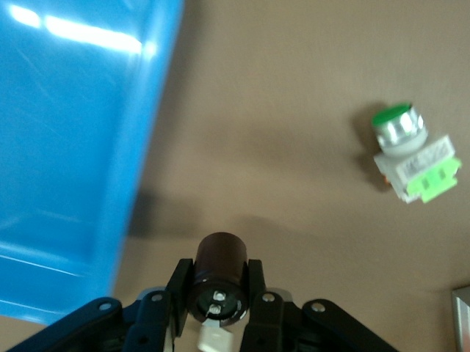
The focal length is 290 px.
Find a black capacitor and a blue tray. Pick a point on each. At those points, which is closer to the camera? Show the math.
Black capacitor: pixel (217, 297), depth: about 13.1 cm
Blue tray: pixel (85, 62), depth: about 18.0 cm
Depths: 13.1 < 18.0
Closer: black capacitor
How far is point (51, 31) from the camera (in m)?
0.17
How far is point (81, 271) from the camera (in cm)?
22.3
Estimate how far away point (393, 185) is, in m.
0.20
